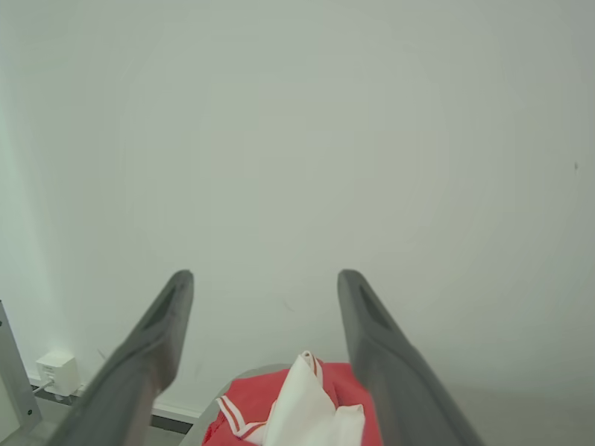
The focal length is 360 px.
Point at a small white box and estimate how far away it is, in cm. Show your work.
Position in the image: (58, 362)
Edge pixels: (53, 351), (63, 395)
Apparent span = √((63 - 53)² + (395 - 351)²) = 45 px
Real span ≈ 11.9 cm
Depth = focal length · real span / apparent span = 360 · 11.9 / 45 = 95.2 cm
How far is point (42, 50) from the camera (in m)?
0.679
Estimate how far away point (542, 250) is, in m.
0.490
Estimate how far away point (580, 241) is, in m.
0.471
